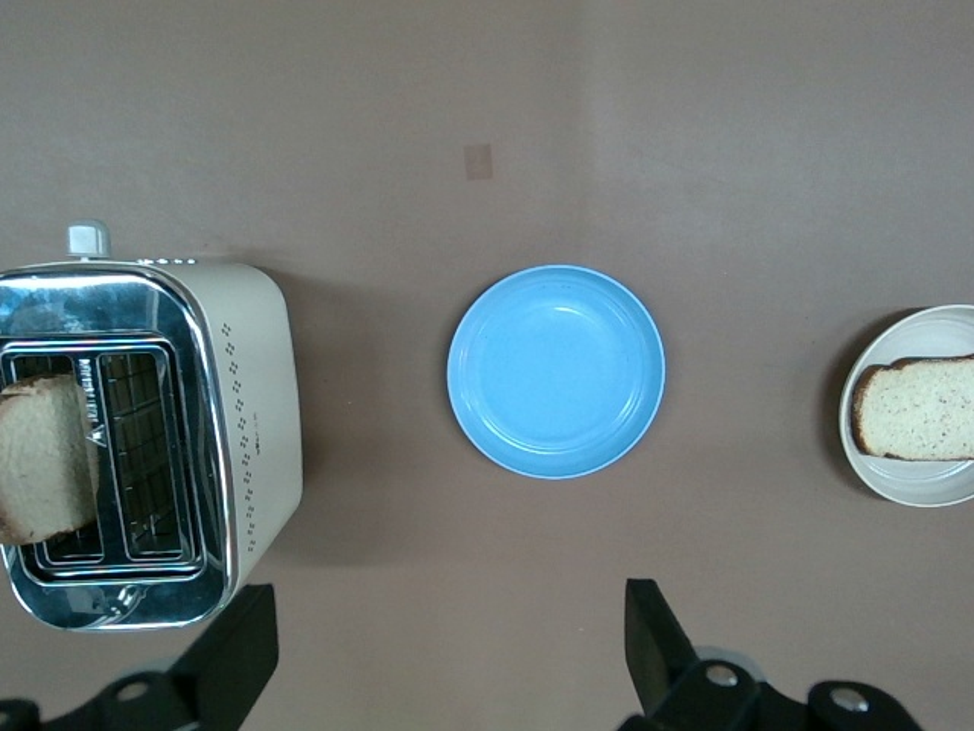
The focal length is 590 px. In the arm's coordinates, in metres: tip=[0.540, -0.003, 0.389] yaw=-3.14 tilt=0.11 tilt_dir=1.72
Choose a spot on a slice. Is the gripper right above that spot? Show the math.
Slice: at (44, 459)
Where the gripper would land: (473, 357)
Offset right in the picture ~ -0.262 m
Offset up in the picture ~ -0.025 m
Picture right, in the arm's axes = (cos(yaw), sin(yaw)) = (cos(-3.14), sin(-3.14)) = (-1.000, -0.002)
Picture up, in the arm's axes = (-sin(yaw), cos(yaw)) = (0.002, -1.000)
Move = offset right * picture right + offset up * picture up = -0.262 * (-1.000, -0.002) + (-0.025) * (0.002, -1.000) = (0.262, 0.026) m
Goal = tip + move = (0.540, -0.003) + (0.262, 0.026) = (0.802, 0.023) m
Distance to move = sqrt(0.262**2 + 0.026**2) = 0.263 m
Lined up (within 0.02 m)? 0.263 >= 0.02, so no
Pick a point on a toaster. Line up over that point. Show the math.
Toaster: at (244, 411)
Where the gripper would land: (473, 357)
Offset right in the picture ~ -0.158 m
Offset up in the picture ~ -0.012 m
Picture right, in the arm's axes = (cos(yaw), sin(yaw)) = (cos(-3.14), sin(-3.14)) = (-1.000, -0.002)
Picture up, in the arm's axes = (-sin(yaw), cos(yaw)) = (0.002, -1.000)
Move = offset right * picture right + offset up * picture up = -0.158 * (-1.000, -0.002) + (-0.012) * (0.002, -1.000) = (0.158, 0.012) m
Goal = tip + move = (0.540, -0.003) + (0.158, 0.012) = (0.698, 0.009) m
Distance to move = sqrt(0.158**2 + 0.012**2) = 0.158 m
Lined up before moving (within 0.02 m)? 0.158 >= 0.02, so no
